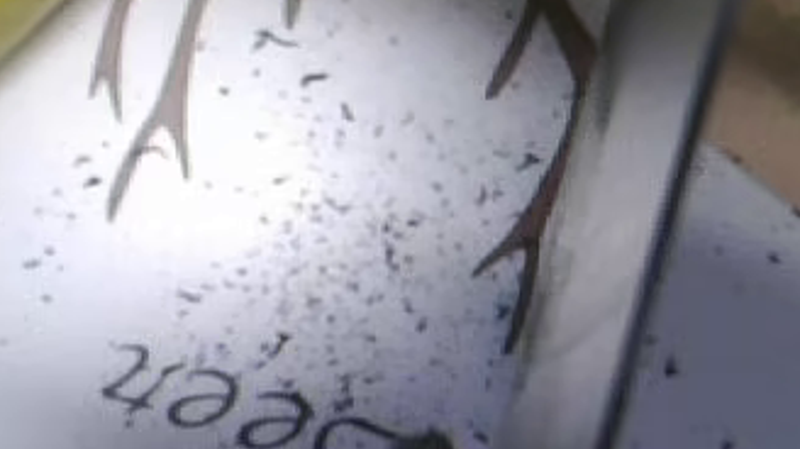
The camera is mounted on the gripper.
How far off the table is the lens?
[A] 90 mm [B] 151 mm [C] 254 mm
B
